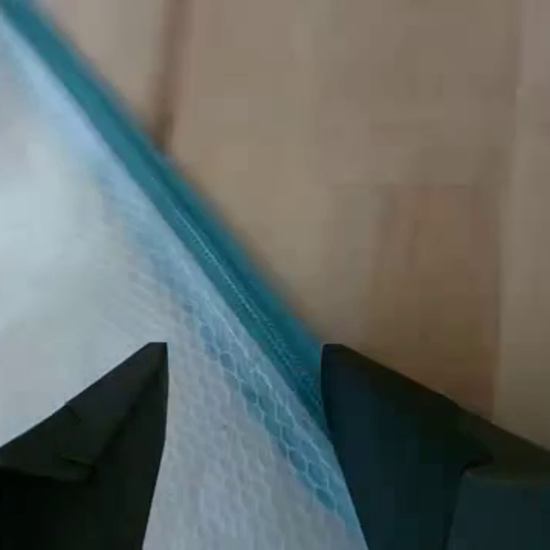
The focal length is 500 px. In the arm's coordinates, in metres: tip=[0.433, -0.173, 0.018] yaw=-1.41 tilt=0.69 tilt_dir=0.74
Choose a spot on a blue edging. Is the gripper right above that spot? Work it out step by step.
Blue edging: pixel (287, 344)
Where the gripper would land: (273, 368)
Offset right in the image ≈ 0.003 m
Offset up in the image ≈ 0.006 m
Image right, in the arm's axes = (cos(yaw), sin(yaw)) = (cos(-1.41), sin(-1.41)) = (0.160, -0.987)
Image up, in the arm's axes = (-sin(yaw), cos(yaw)) = (0.987, 0.160)
Move = offset right · image right + offset up · image up = 0.003 · (0.160, -0.987) + 0.006 · (0.987, 0.160) = (0.006, -0.002) m
Goal = tip + move = (0.433, -0.173) + (0.006, -0.002) = (0.439, -0.175) m
Length of the move = √(0.006² + (-0.002)²) = 0.006 m
Lined up (within 0.02 m)? 0.006 < 0.02, so yes
